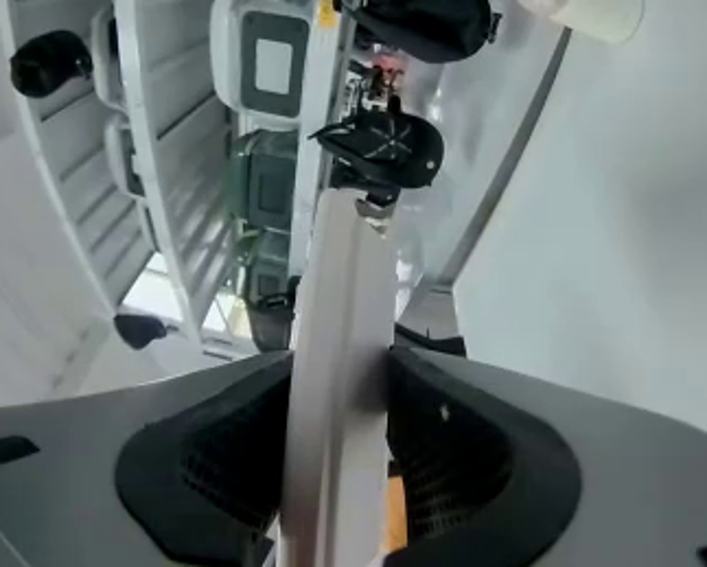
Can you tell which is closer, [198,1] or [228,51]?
[228,51]

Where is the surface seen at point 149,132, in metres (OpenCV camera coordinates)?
(-0.487, -0.331, 0.646)

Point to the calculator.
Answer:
(338, 336)

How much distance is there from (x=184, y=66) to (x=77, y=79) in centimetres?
41.3

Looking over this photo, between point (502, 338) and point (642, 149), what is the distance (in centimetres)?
32.2

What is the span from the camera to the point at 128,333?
4.253 feet

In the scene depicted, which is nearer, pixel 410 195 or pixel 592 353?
pixel 592 353

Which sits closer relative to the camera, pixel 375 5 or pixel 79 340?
pixel 375 5

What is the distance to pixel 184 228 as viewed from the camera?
1.031 meters

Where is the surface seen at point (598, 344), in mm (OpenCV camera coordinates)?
(240, 73, 296)

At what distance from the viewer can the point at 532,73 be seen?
1.506 ft

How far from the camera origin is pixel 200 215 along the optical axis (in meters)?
1.147

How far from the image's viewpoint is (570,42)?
318mm

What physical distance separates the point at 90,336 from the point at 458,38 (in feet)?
11.177

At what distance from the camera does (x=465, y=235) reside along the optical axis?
79.5 cm

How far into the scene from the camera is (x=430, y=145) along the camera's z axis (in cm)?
59.9

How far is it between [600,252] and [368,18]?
1.528ft

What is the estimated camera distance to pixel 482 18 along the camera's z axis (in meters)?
0.377
